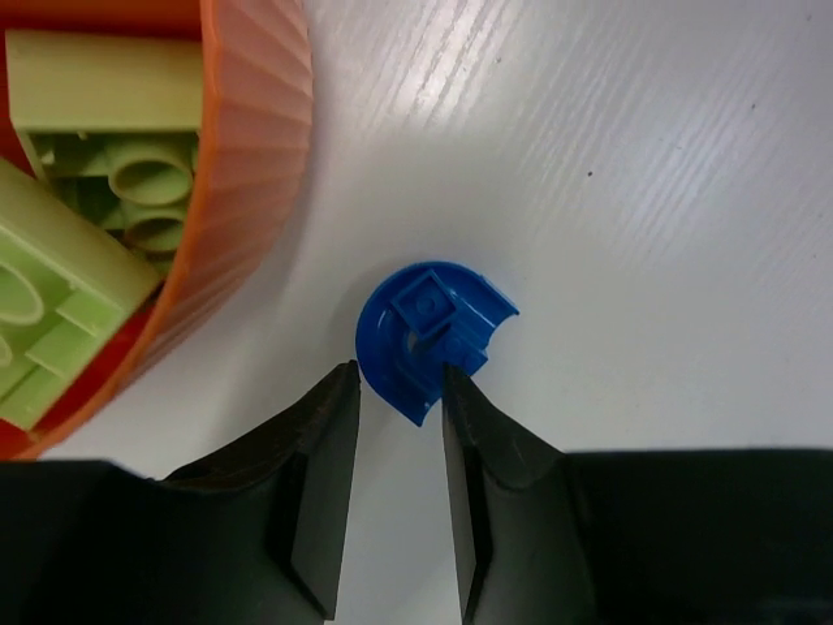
> Does the round orange tray at (255, 44) lie to the right of the claw here? Answer yes or no.
No
> right or left: where does the round orange tray at (255, 44) have to go to get to the blue rounded lego at (435, 313)?
right
> Up or down: where is the blue rounded lego at (435, 313) in the image relative to the round orange tray at (255, 44)?
down
> camera-relative depth of the round orange tray at (255, 44) versus the blue rounded lego at (435, 313): closer or farther?
closer
